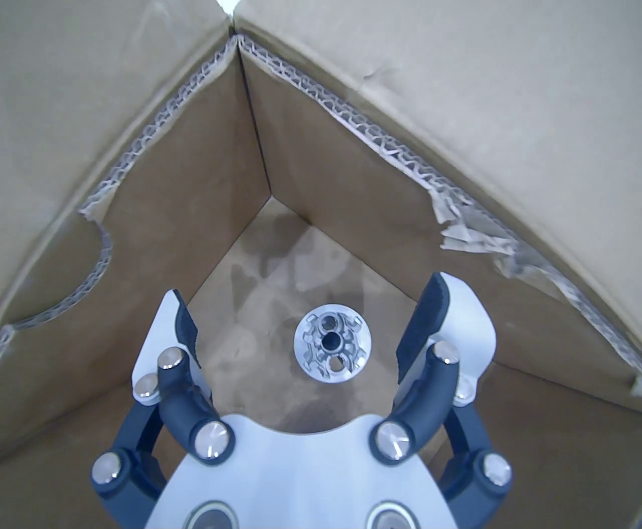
> How far back from the lens is pixel (189, 235)? (in centimeters) A rough figure will do. Say it as you would aloud.
Fifteen centimetres.
> depth from camera for pixel (512, 288)
(in centimeters) A rough figure will do. Say it as you would aloud.
Twelve centimetres.
> How far from pixel (129, 341) is pixel (461, 116)? (in centimeters) A rough figure will do. Say it as you would aloud.
Twenty-three centimetres.
> Depth comparison between pixel (461, 116) and pixel (223, 263): which is farther?
Pixel (223, 263).
> Which object lies further away from the lens, pixel (392, 344) or pixel (129, 341)?
Pixel (392, 344).
> Less than 17 centimetres from the camera: is that where pixel (249, 21) is?
Yes.
